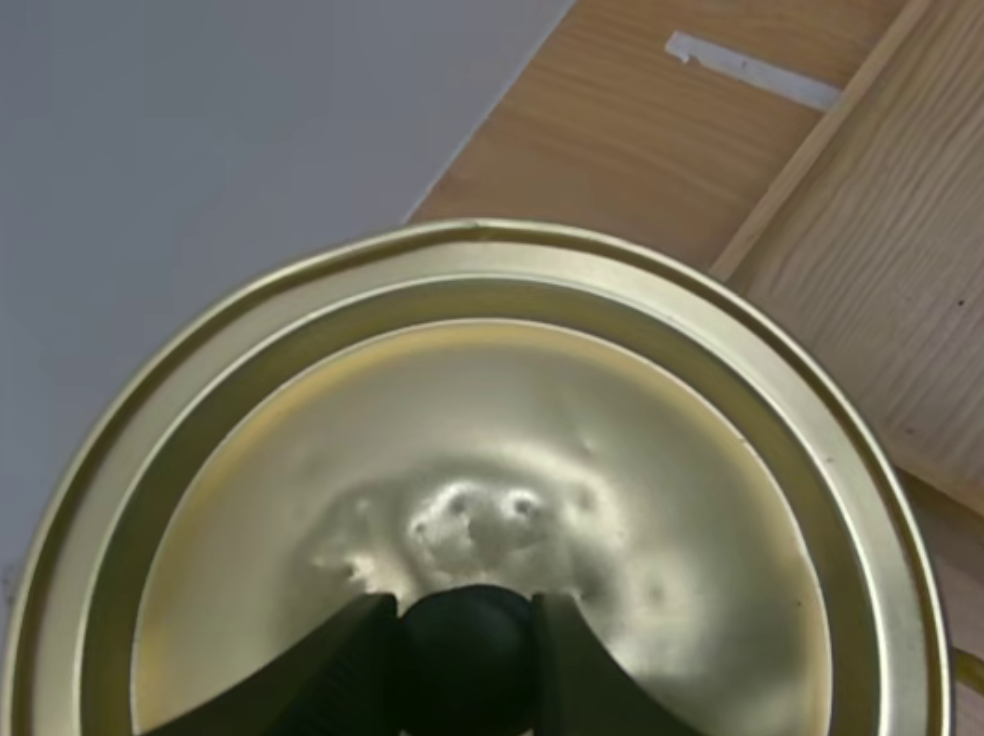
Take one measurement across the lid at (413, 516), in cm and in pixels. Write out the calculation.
Real size ≈ 15.8 cm
Opposite edges: (68, 476), (929, 576)
Apparent size = √((929 − 68)² + (576 − 476)²) = 867 px
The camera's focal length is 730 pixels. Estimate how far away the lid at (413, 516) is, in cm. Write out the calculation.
Distance from the camera = focal length × real size / apparent size = 730 × 15.8 / 867 = 13.3 cm
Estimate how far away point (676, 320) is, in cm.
13.8
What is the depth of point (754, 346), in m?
0.137
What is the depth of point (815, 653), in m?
0.135
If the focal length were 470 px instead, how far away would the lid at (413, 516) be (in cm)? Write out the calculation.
Distance from the camera = focal length × real size / apparent size = 470 × 15.8 / 867 = 8.6 cm
